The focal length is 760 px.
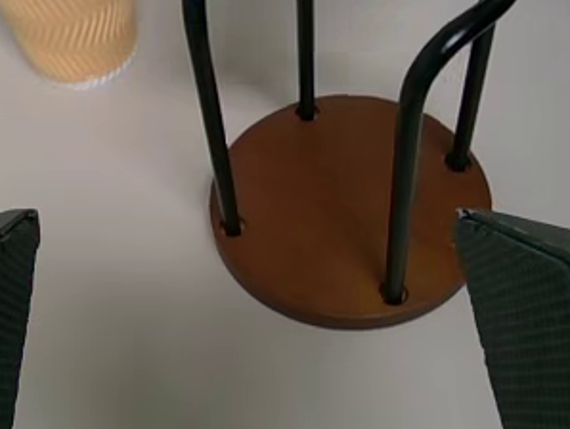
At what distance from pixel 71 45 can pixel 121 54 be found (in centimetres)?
2.8

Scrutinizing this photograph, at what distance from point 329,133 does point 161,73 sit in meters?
0.091

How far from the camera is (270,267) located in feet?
0.912

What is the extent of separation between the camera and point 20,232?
92mm

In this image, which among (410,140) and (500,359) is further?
(410,140)

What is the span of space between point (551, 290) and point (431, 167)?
216mm

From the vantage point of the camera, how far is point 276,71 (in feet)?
1.129

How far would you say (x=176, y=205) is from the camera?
308 millimetres

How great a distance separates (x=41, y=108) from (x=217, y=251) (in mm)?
119

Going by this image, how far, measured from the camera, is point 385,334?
0.273 m

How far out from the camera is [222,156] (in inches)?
10.00

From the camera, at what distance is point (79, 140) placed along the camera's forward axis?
0.330 m

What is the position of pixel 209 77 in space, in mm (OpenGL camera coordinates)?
(-23, 41, -226)

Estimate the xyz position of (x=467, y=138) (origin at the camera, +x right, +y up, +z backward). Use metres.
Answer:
(0.064, 0.027, -0.281)

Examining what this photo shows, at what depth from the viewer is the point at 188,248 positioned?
0.296m

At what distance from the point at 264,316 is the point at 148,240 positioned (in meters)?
0.058

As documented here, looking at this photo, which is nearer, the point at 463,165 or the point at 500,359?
the point at 500,359

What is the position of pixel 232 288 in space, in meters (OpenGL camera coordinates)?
(-0.020, -0.027, -0.285)

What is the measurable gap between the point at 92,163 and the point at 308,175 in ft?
0.315

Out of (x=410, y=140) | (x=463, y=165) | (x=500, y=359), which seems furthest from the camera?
(x=463, y=165)

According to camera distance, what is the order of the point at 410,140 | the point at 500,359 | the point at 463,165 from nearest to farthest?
the point at 500,359, the point at 410,140, the point at 463,165

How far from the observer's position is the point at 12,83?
1.153 feet
